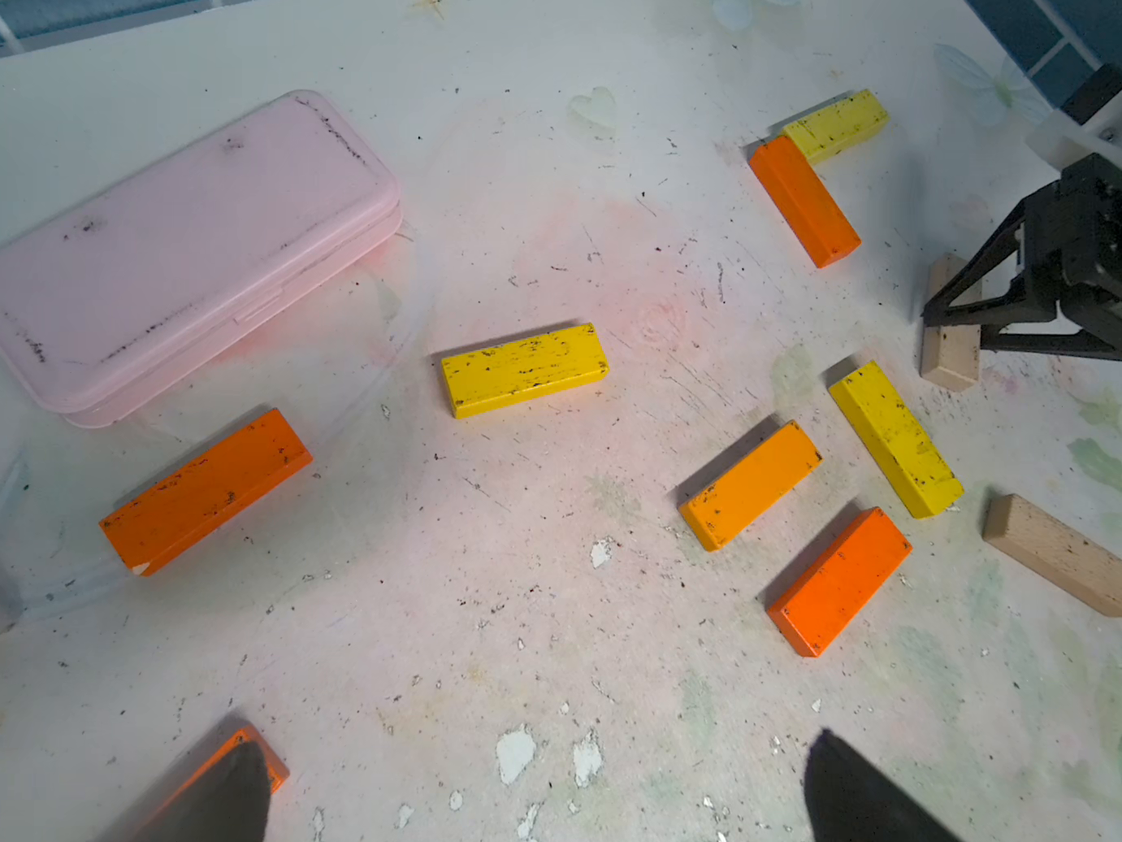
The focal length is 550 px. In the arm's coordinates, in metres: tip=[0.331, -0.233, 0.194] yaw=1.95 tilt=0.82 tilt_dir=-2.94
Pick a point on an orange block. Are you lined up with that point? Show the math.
Orange block: at (826, 597)
Spot straight below the gripper: (467, 676)
Offset right in the image ≈ 0.188 m
Offset up in the image ≈ 0.034 m
Image right, in the arm's axes = (cos(yaw), sin(yaw)) = (cos(1.95), sin(1.95)) = (-0.370, 0.929)
Image up, in the arm's axes = (-sin(yaw), cos(yaw)) = (-0.929, -0.370)
Move = offset right × image right + offset up × image up = 0.188 × (-0.370, 0.929) + 0.034 × (-0.929, -0.370) = (-0.101, 0.162) m
New position = tip + move = (0.331, -0.233) + (-0.101, 0.162) = (0.230, -0.071) m
Distance to move = √((-0.101)² + 0.162²) = 0.191 m
Lined up (within 0.02 m)? 0.191 ≥ 0.02, so no
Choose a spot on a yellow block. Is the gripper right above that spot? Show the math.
Yellow block: at (924, 482)
Spot straight below the gripper: (467, 676)
Offset right in the image ≈ 0.260 m
Offset up in the image ≈ 0.094 m
Image right, in the arm's axes = (cos(yaw), sin(yaw)) = (cos(1.95), sin(1.95)) = (-0.370, 0.929)
Image up, in the arm's axes = (-sin(yaw), cos(yaw)) = (-0.929, -0.370)
Move = offset right × image right + offset up × image up = 0.260 × (-0.370, 0.929) + 0.094 × (-0.929, -0.370) = (-0.184, 0.207) m
New position = tip + move = (0.331, -0.233) + (-0.184, 0.207) = (0.147, -0.026) m
Distance to move = √((-0.184)² + 0.207²) = 0.277 m
Lined up (within 0.02 m)? 0.277 ≥ 0.02, so no
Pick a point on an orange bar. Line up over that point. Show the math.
Orange bar: at (799, 194)
Spot straight below the gripper: (467, 676)
Offset right in the image ≈ 0.206 m
Offset up in the image ≈ 0.272 m
Image right, in the arm's axes = (cos(yaw), sin(yaw)) = (cos(1.95), sin(1.95)) = (-0.370, 0.929)
Image up, in the arm's axes = (-sin(yaw), cos(yaw)) = (-0.929, -0.370)
Move = offset right × image right + offset up × image up = 0.206 × (-0.370, 0.929) + 0.272 × (-0.929, -0.370) = (-0.329, 0.091) m
New position = tip + move = (0.331, -0.233) + (-0.329, 0.091) = (0.002, -0.142) m
Distance to move = √((-0.329)² + 0.091²) = 0.341 m
Lined up already (within 0.02 m)? 0.341 ≥ 0.02, so no
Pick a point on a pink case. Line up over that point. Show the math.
Pink case: at (127, 289)
Spot straight below the gripper: (467, 676)
Offset right in the image ≈ -0.168 m
Offset up in the image ≈ 0.163 m
Image right, in the arm's axes = (cos(yaw), sin(yaw)) = (cos(1.95), sin(1.95)) = (-0.370, 0.929)
Image up, in the arm's axes = (-sin(yaw), cos(yaw)) = (-0.929, -0.370)
Move = offset right × image right + offset up × image up = -0.168 × (-0.370, 0.929) + 0.163 × (-0.929, -0.370) = (-0.089, -0.216) m
New position = tip + move = (0.331, -0.233) + (-0.089, -0.216) = (0.242, -0.449) m
Distance to move = √((-0.089)² + (-0.216)²) = 0.234 m
Lined up already (within 0.02 m)? 0.234 ≥ 0.02, so no
